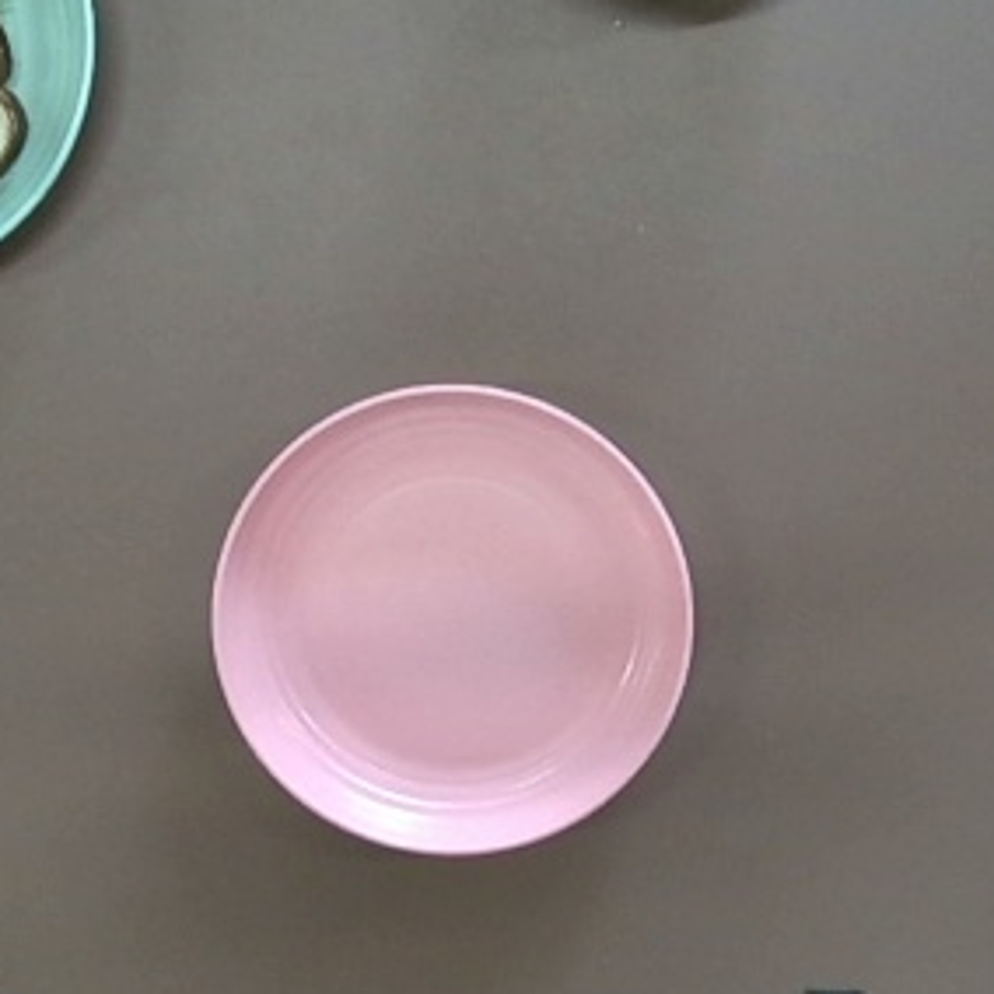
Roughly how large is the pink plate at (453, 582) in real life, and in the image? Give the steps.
True size ≈ 19.6 cm
Edges: (215, 619), (691, 619)
Size in the image = 691 − 215 = 476 px
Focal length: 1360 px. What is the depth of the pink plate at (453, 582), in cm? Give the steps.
Depth = focal length × true size / size in the image = 1360 × 19.6 / 476 = 56.0 cm
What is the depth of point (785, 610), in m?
0.580
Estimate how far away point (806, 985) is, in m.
0.603
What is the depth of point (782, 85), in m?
0.550
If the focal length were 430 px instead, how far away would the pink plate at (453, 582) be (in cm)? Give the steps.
Depth = focal length × true size / size in the image = 430 × 19.6 / 476 = 17.7 cm
